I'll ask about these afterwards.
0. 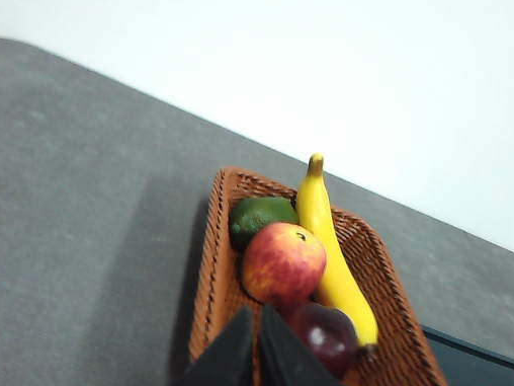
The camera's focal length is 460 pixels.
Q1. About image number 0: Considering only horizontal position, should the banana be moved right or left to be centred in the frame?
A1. left

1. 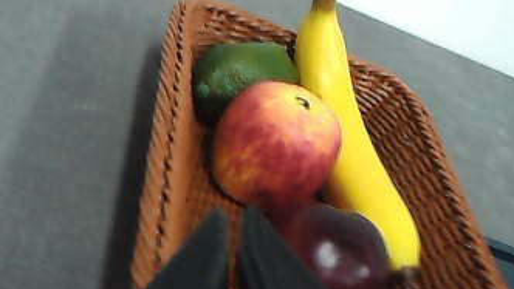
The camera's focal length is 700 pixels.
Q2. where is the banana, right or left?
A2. right

